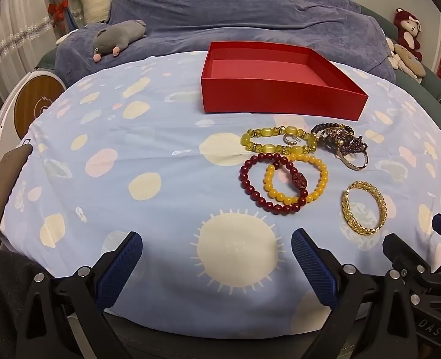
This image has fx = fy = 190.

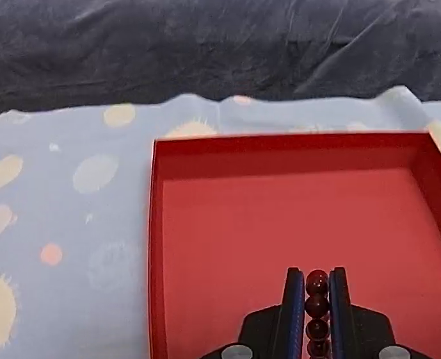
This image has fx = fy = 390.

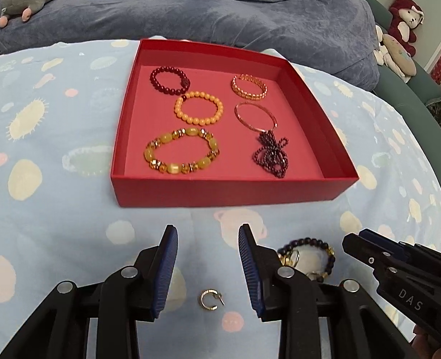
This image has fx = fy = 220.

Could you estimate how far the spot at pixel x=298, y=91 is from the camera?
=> About 307 millimeters from the camera.
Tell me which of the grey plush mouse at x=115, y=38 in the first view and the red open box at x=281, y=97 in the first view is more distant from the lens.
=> The grey plush mouse is further away.
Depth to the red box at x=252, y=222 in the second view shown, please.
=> Roughly 315 millimeters.
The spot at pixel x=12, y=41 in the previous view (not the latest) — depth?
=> 743 millimeters, roughly.
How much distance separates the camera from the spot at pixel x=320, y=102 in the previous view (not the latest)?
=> It's 412 millimeters away.
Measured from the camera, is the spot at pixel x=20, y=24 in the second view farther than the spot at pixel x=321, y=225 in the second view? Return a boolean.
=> True
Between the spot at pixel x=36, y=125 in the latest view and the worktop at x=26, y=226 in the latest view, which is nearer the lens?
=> The worktop at x=26, y=226 in the latest view is closer.
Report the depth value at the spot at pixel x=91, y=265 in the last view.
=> Looks like 146 millimeters.
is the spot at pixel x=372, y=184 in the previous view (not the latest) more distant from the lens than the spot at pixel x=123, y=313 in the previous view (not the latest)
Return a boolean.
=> True
